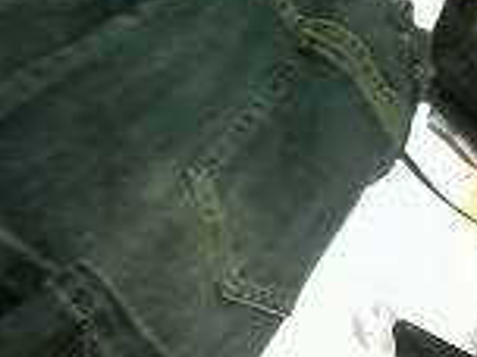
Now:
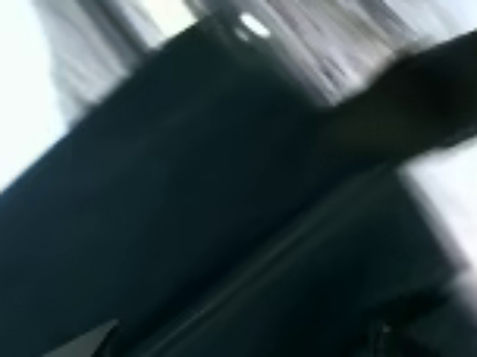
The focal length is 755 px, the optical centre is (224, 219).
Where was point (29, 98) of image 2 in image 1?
out of view
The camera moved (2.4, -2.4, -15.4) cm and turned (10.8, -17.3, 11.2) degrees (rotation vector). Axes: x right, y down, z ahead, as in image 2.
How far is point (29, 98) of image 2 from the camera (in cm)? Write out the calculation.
Match in image 1: out of view, so can't triangulate
Depth ≈ 56.7 cm
